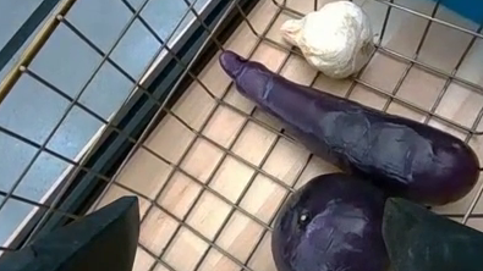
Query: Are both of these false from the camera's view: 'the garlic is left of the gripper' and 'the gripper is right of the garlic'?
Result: Yes
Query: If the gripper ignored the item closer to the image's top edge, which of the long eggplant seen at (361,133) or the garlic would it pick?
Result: The long eggplant
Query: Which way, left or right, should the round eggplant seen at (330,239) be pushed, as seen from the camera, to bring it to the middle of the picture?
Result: Left
